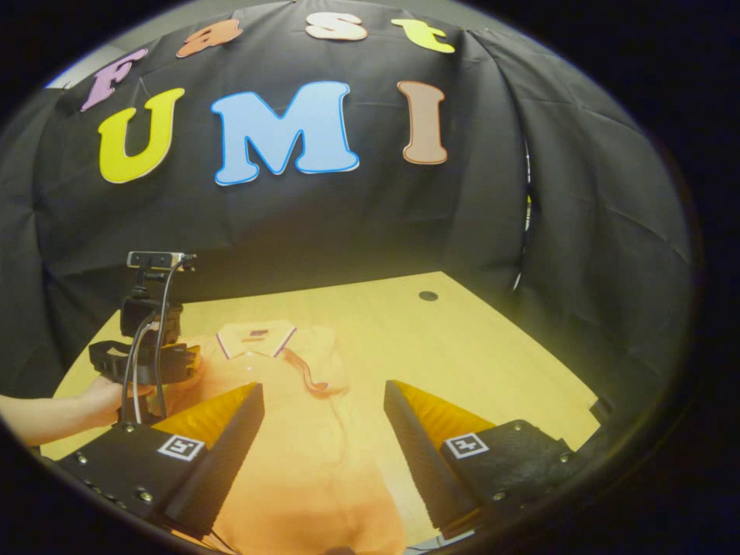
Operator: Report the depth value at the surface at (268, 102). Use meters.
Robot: about 0.42 m
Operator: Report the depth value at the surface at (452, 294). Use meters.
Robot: about 0.69 m
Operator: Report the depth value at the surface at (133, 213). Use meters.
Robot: about 0.41 m
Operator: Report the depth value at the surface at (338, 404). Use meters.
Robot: about 0.34 m
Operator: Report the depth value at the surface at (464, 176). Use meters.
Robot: about 0.66 m
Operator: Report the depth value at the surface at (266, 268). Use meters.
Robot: about 0.63 m
